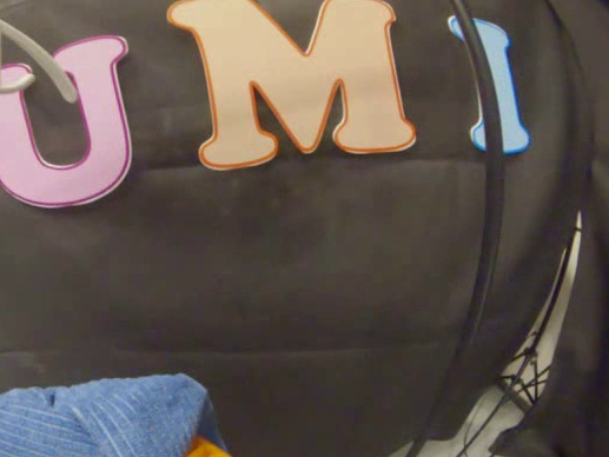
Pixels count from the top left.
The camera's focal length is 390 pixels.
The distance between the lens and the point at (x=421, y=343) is sixty-nine centimetres.
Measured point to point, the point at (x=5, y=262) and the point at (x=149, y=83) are forty centimetres apart.
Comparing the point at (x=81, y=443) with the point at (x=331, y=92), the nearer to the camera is the point at (x=81, y=443).
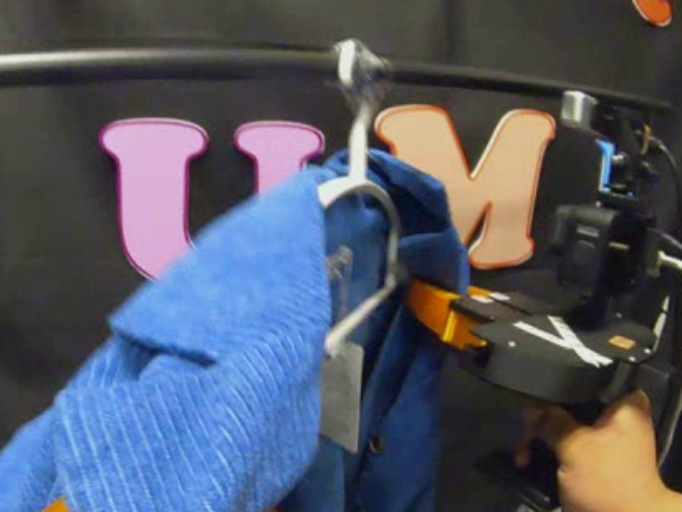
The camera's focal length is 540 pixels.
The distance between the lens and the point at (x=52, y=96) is sixty-two centimetres.
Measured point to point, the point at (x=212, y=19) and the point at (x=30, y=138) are thirty-three centimetres apart.
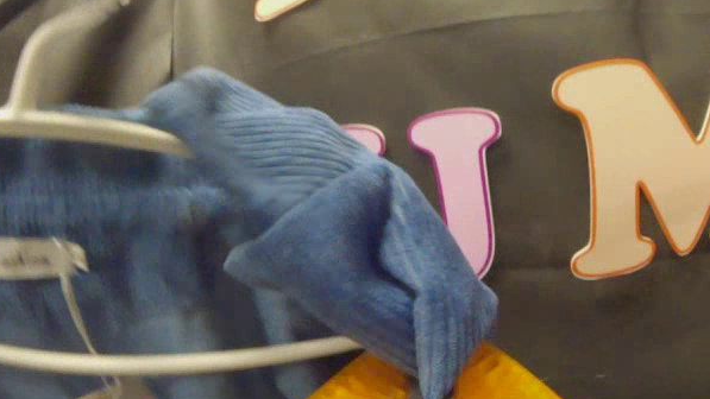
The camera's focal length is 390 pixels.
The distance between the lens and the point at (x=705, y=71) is twenty-nine centimetres.
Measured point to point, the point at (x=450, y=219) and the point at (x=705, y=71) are forty-one centimetres apart.
